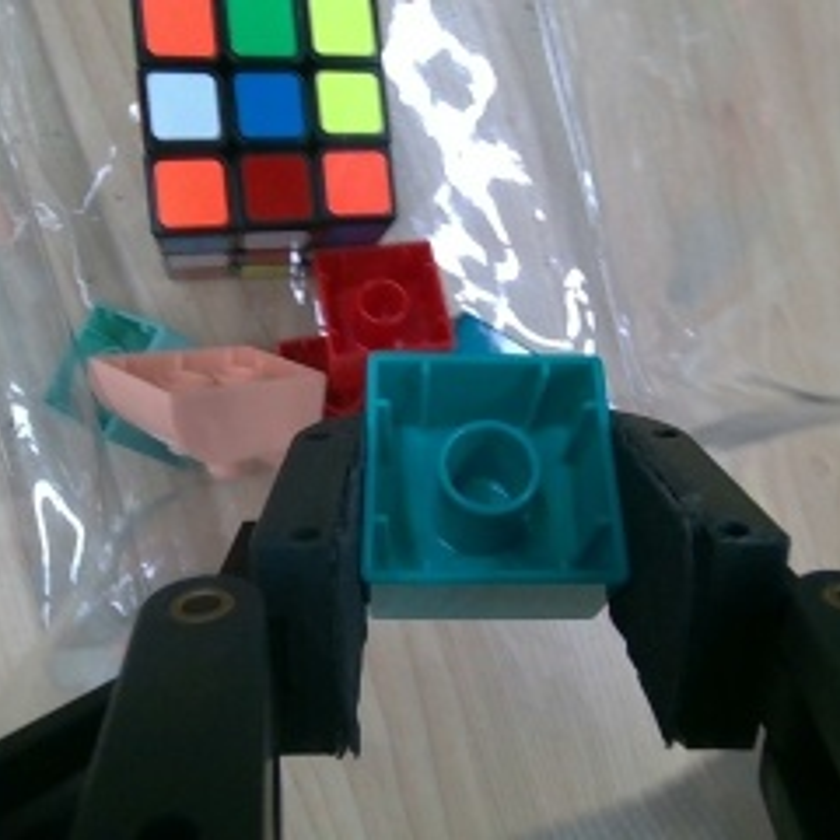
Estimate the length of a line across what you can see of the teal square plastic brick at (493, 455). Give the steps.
True size ≈ 3.3 cm
Edges: (493, 351), (493, 617)
Size in the image = 617 - 351 = 266 px
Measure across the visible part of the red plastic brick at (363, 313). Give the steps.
True size ≈ 4.5 cm
Edges: (295, 359), (435, 266)
Size in the image = √((435 - 295)² + (359 - 266)²) = 168 px
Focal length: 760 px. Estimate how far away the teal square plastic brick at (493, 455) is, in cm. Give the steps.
Distance from the camera = focal length · true size / size in the image = 760 · 3.3 / 266 = 9.4 cm
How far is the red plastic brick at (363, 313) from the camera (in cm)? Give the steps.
Distance from the camera = focal length · true size / size in the image = 760 · 4.5 / 168 = 20.4 cm
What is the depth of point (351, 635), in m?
0.077
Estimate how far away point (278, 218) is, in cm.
17.1
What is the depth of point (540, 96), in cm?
25.1
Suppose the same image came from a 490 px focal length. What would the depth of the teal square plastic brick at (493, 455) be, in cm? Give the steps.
Distance from the camera = focal length · true size / size in the image = 490 · 3.3 / 266 = 6.1 cm
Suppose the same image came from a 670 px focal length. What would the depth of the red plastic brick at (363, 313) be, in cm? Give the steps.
Distance from the camera = focal length · true size / size in the image = 670 · 4.5 / 168 = 17.9 cm
